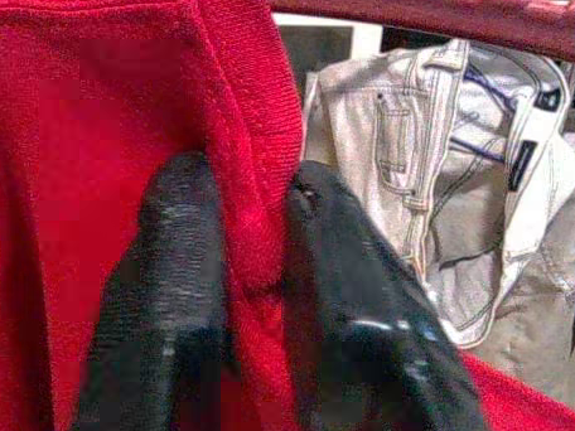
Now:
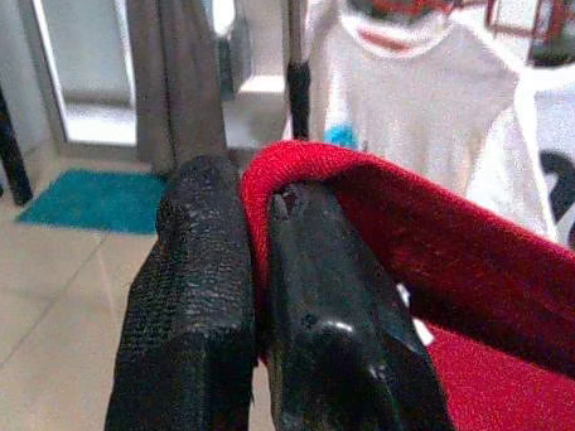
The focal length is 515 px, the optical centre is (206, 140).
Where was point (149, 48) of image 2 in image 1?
out of view
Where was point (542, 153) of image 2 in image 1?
hidden
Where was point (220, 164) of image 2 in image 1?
on the gripper
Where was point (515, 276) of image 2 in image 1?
on the gripper
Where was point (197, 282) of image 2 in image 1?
on the gripper
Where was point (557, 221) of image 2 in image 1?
hidden
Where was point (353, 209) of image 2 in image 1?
on the gripper
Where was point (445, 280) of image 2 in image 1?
on the gripper
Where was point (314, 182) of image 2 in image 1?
on the gripper
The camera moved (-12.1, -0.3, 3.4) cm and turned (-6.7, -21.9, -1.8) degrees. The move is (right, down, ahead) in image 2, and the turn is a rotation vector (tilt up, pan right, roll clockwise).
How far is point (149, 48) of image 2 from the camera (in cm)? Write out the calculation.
Same point in image 1: out of view, so can't triangulate
Depth by eye ~ 152.1 cm
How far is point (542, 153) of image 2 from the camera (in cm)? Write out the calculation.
Same point in image 1: hidden, so can't triangulate
Depth by eye ~ 57.7 cm
